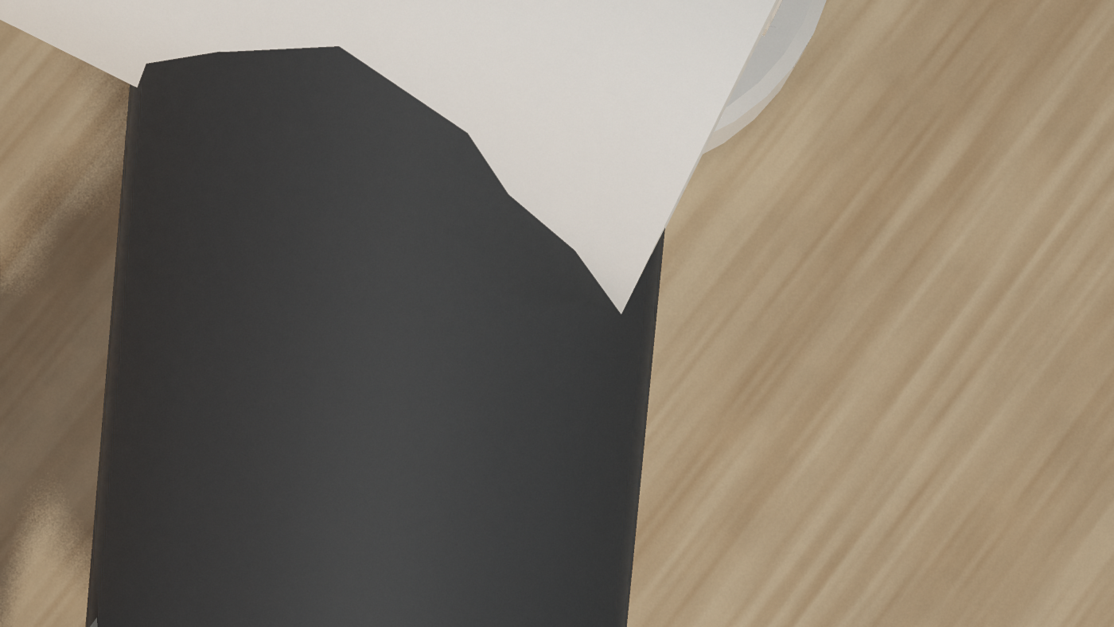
camera distance the spot at (x=733, y=105) minus the spot at (x=636, y=257) (m): 0.385
real distance the spot at (x=543, y=91) to the spot at (x=733, y=105) (m): 0.400
true distance the spot at (x=317, y=20) to the spot at (x=440, y=33) (m): 0.017
